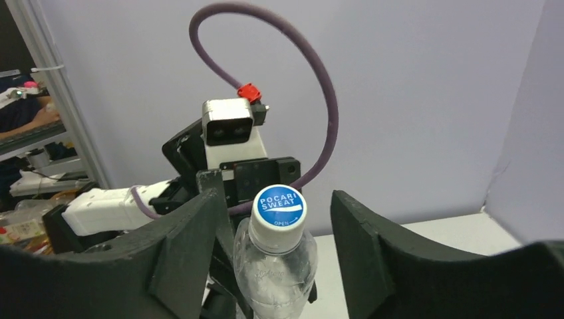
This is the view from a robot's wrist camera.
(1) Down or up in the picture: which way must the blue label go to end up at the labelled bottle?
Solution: down
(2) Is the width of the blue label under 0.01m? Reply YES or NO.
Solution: NO
